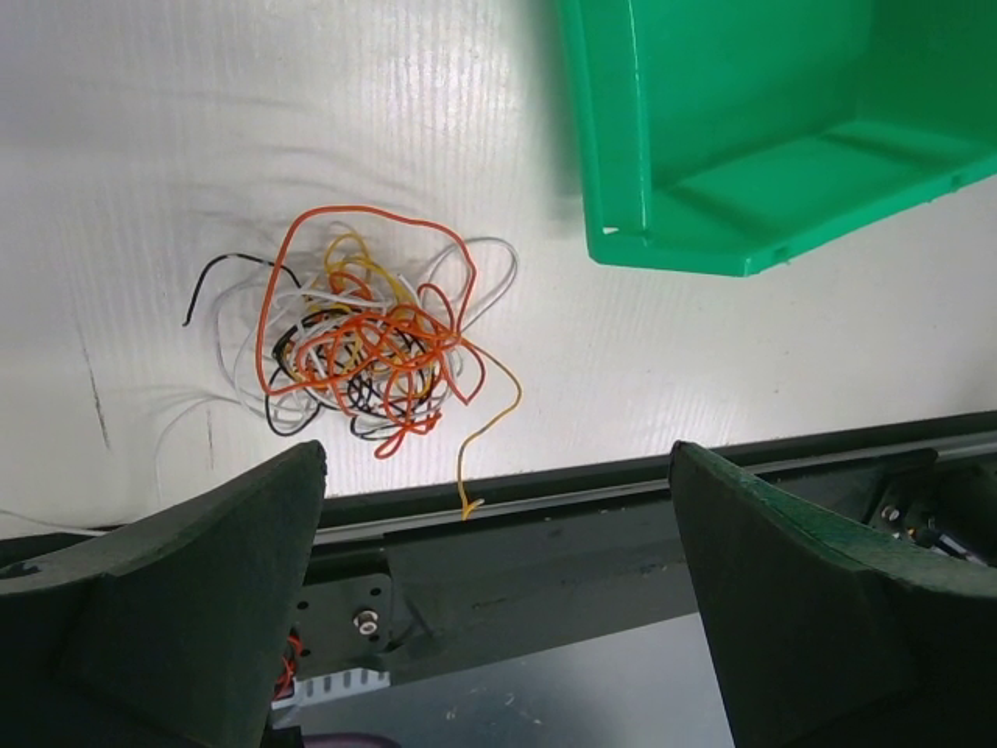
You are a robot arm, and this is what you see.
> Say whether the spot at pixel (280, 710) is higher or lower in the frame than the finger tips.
The spot at pixel (280, 710) is lower in the frame.
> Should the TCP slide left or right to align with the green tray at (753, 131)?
For the green tray at (753, 131), it's right.
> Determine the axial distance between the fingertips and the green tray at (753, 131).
I'd say 19.8 centimetres.
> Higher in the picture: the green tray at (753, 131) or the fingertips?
The green tray at (753, 131) is higher in the picture.
